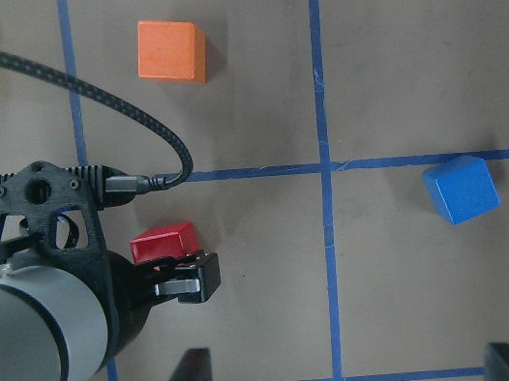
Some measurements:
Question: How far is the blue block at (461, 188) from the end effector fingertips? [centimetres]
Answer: 29.2

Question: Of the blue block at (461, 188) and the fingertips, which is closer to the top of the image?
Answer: the blue block at (461, 188)

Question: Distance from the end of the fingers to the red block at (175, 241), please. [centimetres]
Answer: 29.6

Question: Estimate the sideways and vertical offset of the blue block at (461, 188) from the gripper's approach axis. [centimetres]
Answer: right 12.6, up 3.9

